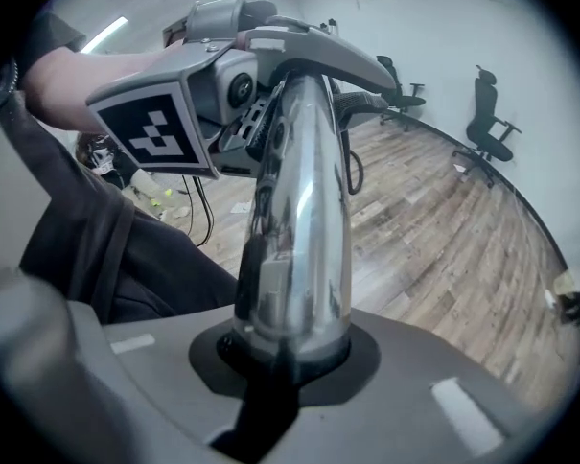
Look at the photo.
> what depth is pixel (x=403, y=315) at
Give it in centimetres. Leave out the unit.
59.4
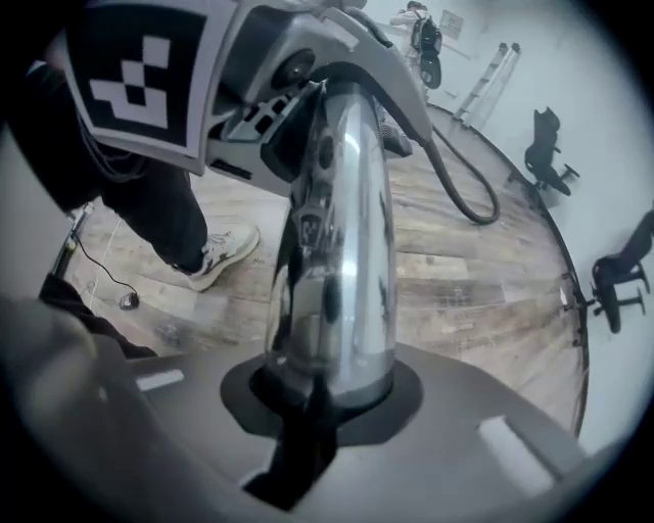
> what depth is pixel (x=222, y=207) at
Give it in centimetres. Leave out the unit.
55.6
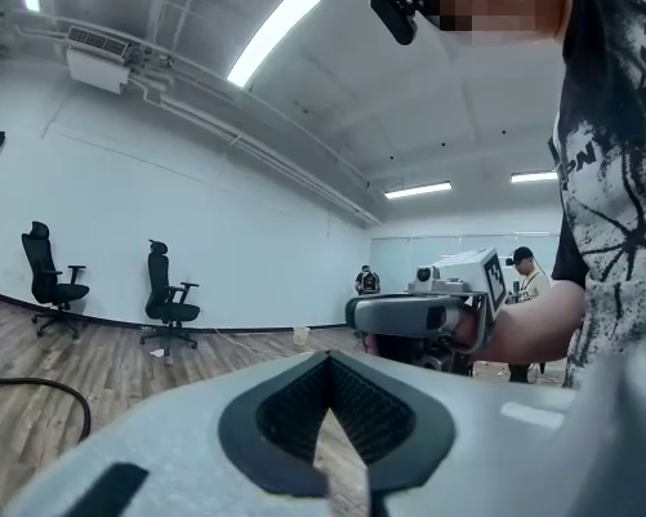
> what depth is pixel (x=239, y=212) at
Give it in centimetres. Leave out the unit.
285.5
